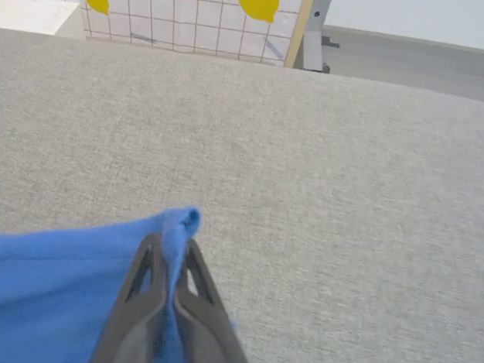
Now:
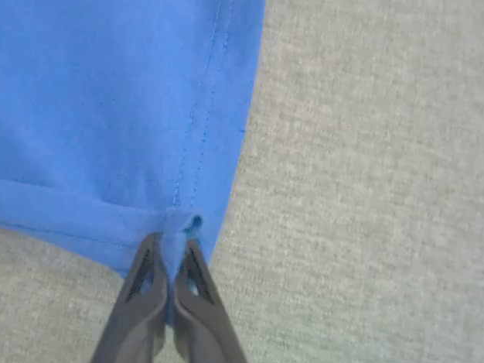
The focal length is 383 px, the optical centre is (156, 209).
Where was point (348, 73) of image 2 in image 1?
out of view
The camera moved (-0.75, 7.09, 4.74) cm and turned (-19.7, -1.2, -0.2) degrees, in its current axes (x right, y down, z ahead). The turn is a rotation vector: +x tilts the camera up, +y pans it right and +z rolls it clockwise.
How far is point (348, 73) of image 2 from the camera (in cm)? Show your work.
In image 1: out of view, so can't triangulate
Depth ≈ 13.9 cm
